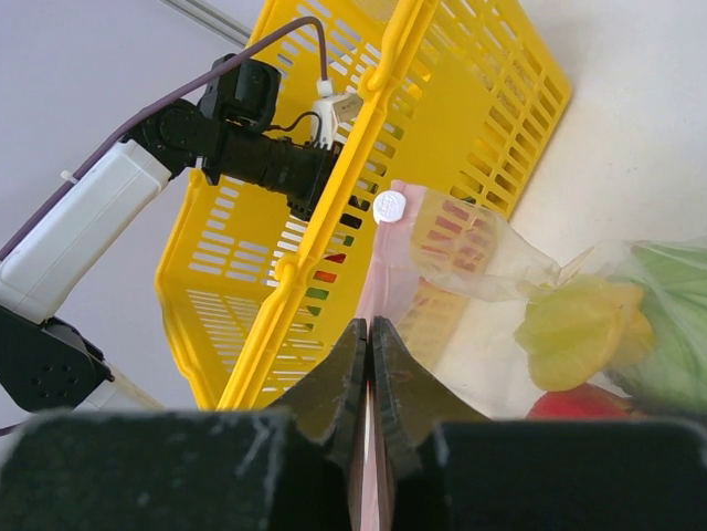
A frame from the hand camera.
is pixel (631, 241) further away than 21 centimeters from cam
Yes.

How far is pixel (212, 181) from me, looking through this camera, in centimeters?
48.3 centimeters.

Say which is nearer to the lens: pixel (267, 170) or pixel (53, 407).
Pixel (53, 407).

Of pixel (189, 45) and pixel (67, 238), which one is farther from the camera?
Pixel (189, 45).

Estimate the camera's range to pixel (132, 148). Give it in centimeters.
42.6 centimeters.

